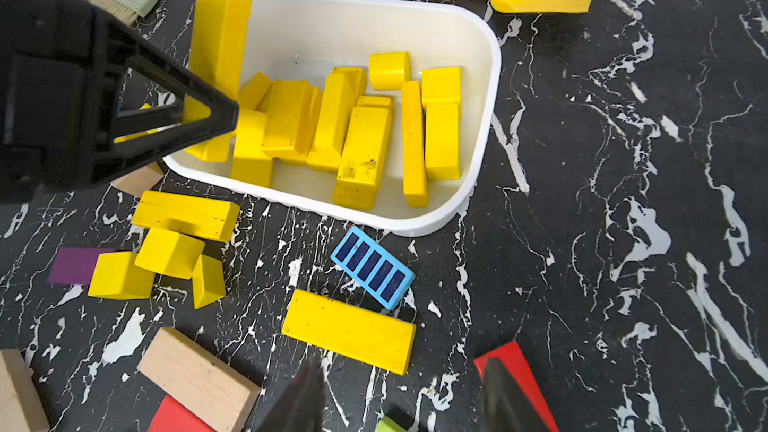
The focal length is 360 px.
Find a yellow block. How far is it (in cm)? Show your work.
Pixel: (345, 329)
Endpoints: (287, 311), (410, 350)
Span in pixels = sqrt((410 - 287)^2 + (350 - 311)^2) = 129 px
Physical span ≈ 9.1 cm
Distance from the camera = focal length * physical span / span in pixels = 360 * 9.1 / 129 = 25.4 cm
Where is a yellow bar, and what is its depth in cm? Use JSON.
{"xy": [204, 218], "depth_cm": 29.4}
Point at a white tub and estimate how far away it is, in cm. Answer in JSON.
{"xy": [310, 32], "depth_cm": 32.6}
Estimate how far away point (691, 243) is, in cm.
23.8
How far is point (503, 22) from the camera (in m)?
0.33
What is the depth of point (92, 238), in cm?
32.3
